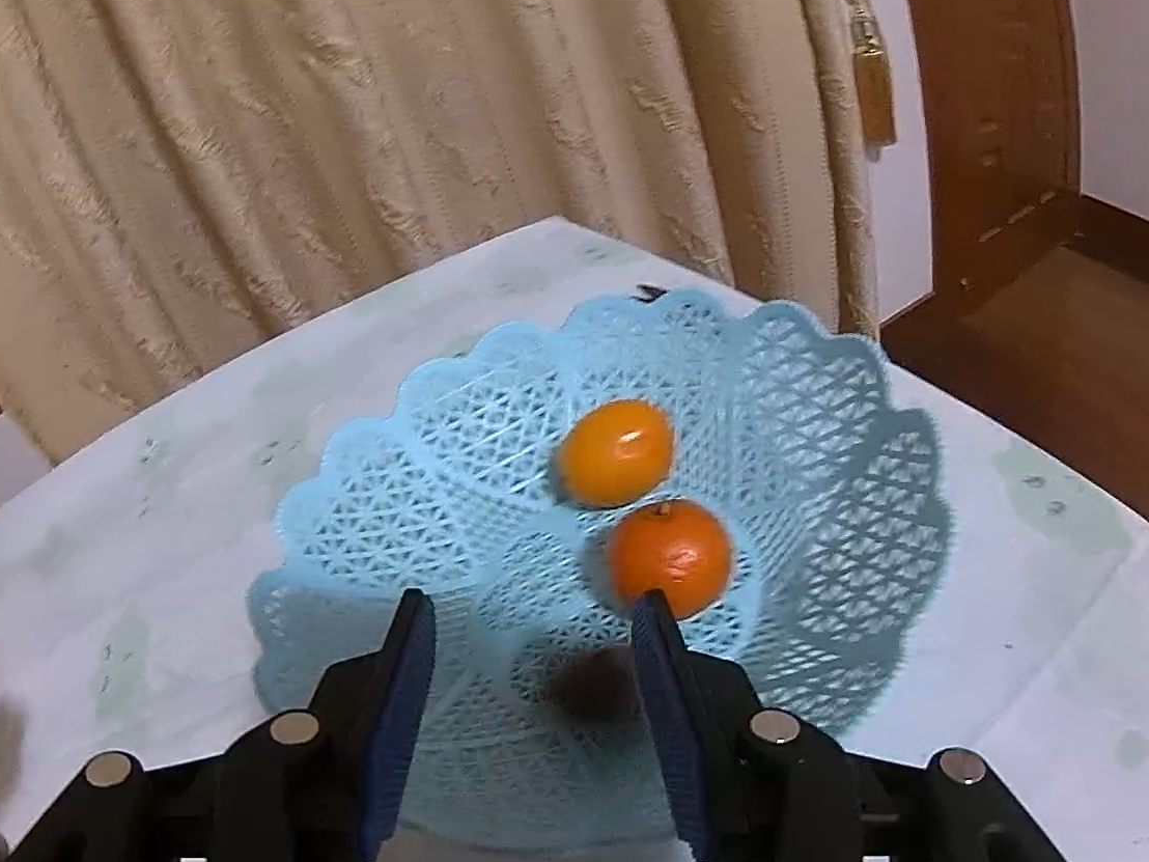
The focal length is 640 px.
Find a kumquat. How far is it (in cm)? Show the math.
Location: (616, 451)
Opposite edges: (558, 486), (672, 424)
Span in pixels = √((672 − 558)² + (486 − 424)²) = 130 px
Actual span ≈ 4.8 cm
Depth = focal length × actual span ÷ span in pixels = 640 × 4.8 ÷ 130 = 23.6 cm
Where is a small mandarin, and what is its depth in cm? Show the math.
Location: (671, 558)
Opposite edges: (609, 575), (733, 544)
Span in pixels = √((733 − 609)² + (575 − 544)²) = 128 px
Actual span ≈ 3.8 cm
Depth = focal length × actual span ÷ span in pixels = 640 × 3.8 ÷ 128 = 19.0 cm
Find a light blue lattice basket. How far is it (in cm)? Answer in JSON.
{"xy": [827, 434], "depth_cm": 19.8}
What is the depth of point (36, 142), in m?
0.418
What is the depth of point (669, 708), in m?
0.087
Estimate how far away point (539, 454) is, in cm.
26.6
